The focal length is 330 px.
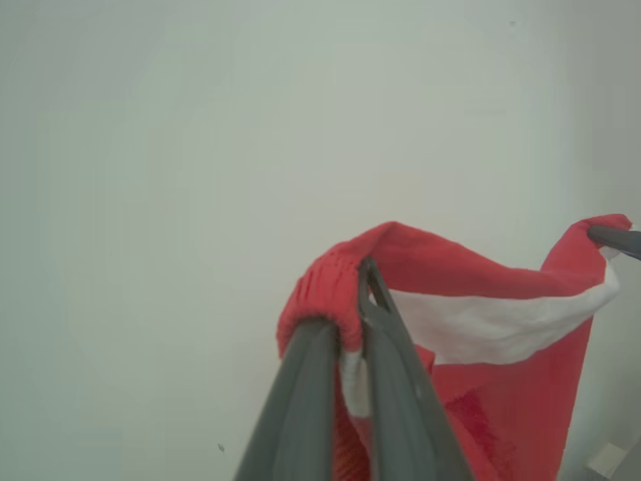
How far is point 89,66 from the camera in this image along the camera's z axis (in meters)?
0.292

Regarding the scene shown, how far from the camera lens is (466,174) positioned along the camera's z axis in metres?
0.427

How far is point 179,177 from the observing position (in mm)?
307

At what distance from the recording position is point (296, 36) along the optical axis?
37.3cm

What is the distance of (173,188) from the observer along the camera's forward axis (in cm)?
30.3

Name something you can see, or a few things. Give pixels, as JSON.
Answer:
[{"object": "garment", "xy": [509, 373]}]

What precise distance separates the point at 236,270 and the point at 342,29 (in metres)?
0.312

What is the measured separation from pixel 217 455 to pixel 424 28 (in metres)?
0.540

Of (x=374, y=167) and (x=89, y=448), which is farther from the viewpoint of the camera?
(x=374, y=167)

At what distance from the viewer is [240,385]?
288mm

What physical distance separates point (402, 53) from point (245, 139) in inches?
9.34

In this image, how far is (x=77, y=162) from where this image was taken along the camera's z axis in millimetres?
289

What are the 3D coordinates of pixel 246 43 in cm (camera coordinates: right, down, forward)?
(-8.0, -21.3, 35.4)

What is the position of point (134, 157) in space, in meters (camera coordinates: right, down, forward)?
(-0.165, -0.073, 0.293)

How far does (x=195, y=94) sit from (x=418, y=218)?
275mm

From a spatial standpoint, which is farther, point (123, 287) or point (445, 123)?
point (445, 123)

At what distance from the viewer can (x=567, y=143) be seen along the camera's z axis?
515 mm

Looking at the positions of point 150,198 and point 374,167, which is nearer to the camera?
point 150,198
